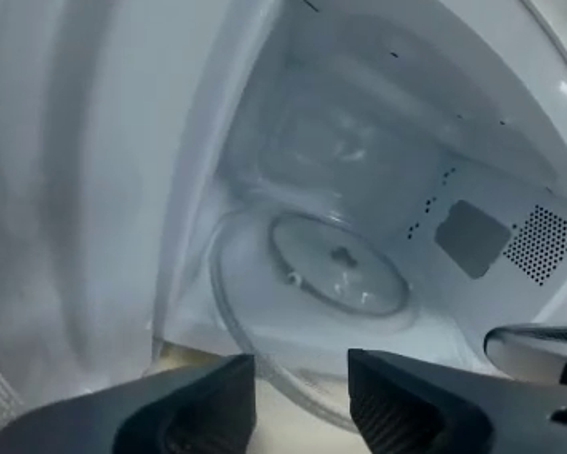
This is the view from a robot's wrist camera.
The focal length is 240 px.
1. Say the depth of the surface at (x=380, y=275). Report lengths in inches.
About 10.9 inches.
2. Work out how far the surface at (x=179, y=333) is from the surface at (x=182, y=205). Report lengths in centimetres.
It's about 8.0 centimetres.
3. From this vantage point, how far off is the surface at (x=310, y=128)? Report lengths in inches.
Roughly 12.2 inches.
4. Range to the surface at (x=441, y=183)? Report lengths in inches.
Roughly 12.5 inches.
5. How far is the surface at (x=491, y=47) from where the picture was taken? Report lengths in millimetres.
The surface at (x=491, y=47) sits about 95 millimetres away.
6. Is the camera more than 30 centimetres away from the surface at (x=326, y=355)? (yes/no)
No
